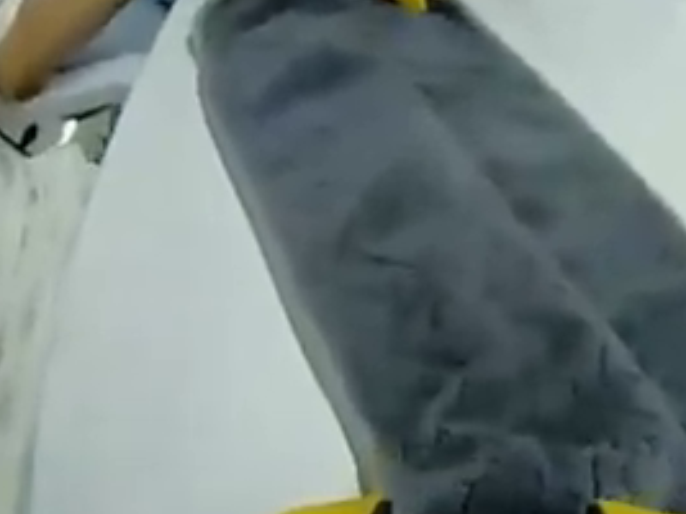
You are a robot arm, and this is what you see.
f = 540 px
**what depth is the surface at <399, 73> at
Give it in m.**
0.324

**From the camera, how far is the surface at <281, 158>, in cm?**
26.6

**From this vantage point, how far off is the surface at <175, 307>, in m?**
0.208

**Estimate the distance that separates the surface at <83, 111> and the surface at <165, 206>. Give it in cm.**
32.8

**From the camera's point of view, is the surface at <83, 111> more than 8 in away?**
yes

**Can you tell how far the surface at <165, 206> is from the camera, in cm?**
24.7

